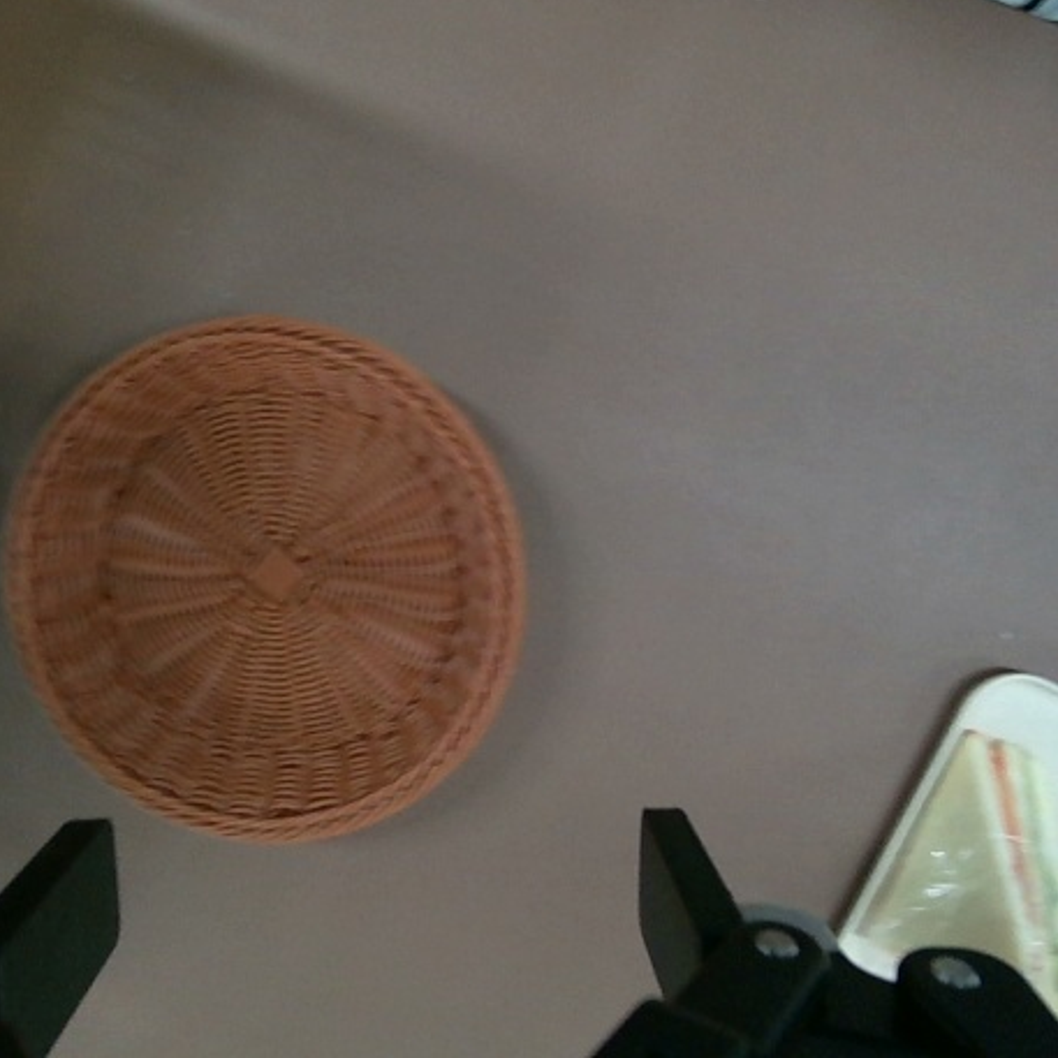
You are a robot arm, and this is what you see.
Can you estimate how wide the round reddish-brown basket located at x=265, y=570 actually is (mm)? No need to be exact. approximately 292 millimeters
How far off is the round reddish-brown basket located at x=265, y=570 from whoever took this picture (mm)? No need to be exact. approximately 538 millimeters
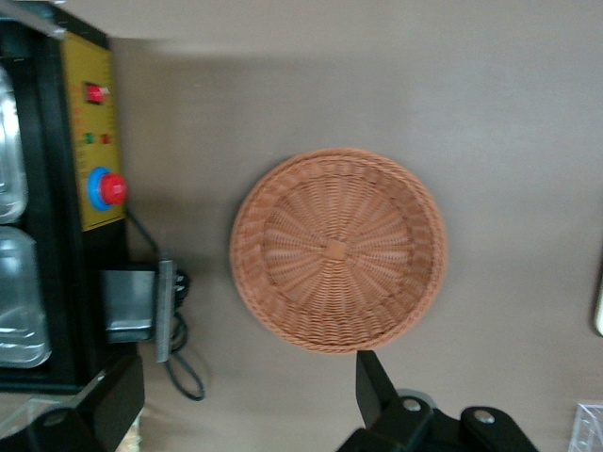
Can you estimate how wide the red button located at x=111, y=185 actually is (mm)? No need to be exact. approximately 35 millimeters
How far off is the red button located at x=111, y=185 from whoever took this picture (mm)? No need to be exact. approximately 479 millimeters
